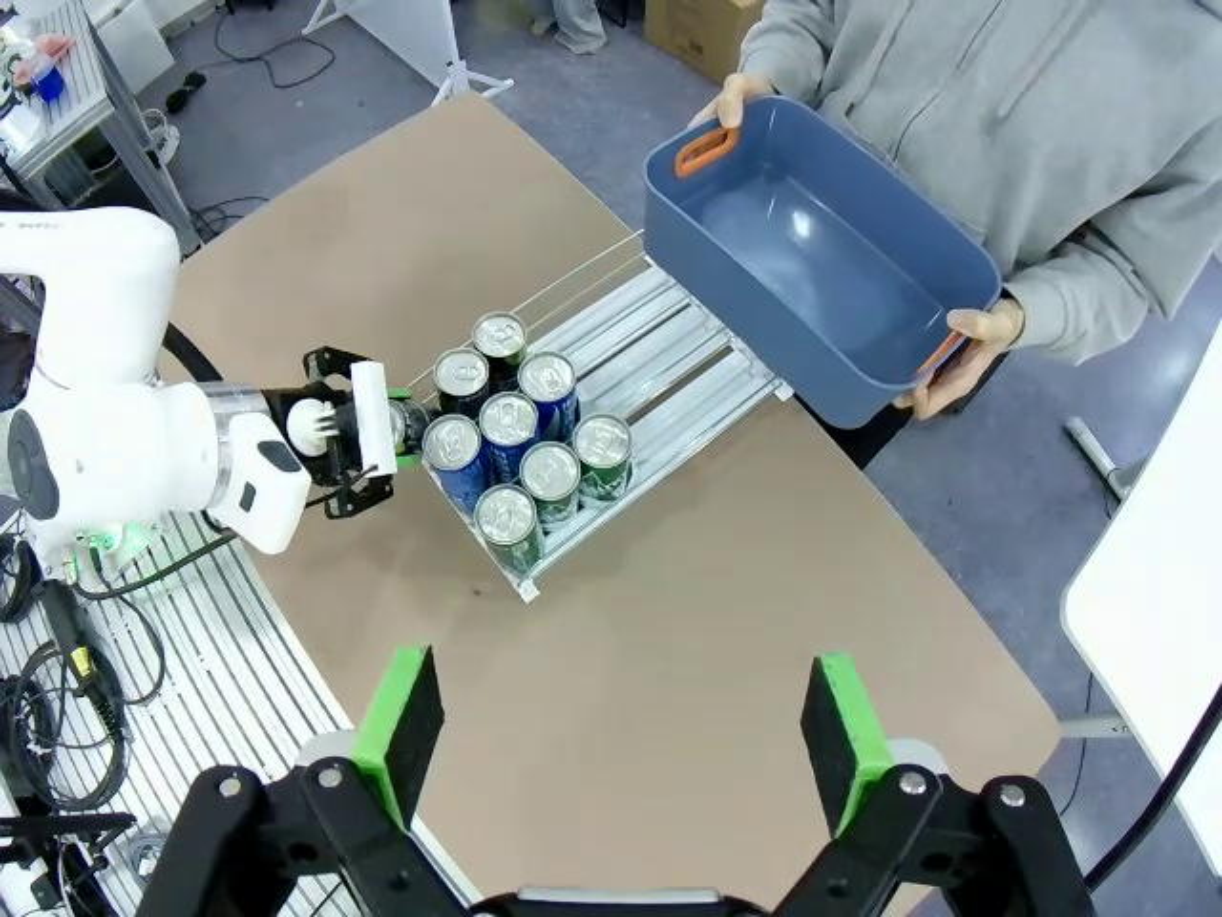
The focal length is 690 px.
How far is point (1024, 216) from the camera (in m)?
0.53
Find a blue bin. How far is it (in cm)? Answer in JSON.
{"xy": [812, 249], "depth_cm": 61.0}
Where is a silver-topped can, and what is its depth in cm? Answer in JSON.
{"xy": [506, 520], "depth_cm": 56.2}
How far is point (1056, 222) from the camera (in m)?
0.51
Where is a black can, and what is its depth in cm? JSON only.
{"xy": [461, 371], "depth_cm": 62.3}
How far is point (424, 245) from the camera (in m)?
0.81
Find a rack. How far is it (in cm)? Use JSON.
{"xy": [659, 363], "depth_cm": 76.4}
